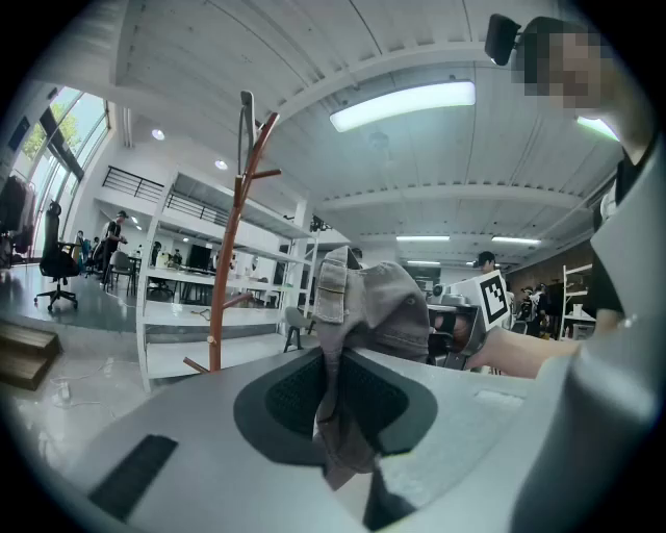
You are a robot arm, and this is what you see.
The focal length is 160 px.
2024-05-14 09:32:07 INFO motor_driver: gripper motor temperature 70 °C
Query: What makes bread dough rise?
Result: Yeast
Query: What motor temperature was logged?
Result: The logged gripper motor temperature was 70 °C.
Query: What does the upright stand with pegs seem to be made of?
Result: It seems to be made of reddish-brown wood.
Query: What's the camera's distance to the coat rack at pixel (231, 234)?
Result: That's 0.39 m.
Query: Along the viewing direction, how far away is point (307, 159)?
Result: Close to 2.09 m.
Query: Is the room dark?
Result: No, the room is brightly lit.
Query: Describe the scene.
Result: A gripper holds a greyish fabric item in a large, bright room with a white ceiling. A wooden stand with pegs and white shelves are nearby, and a person is at the right. More people, chairs and desks are in the background.
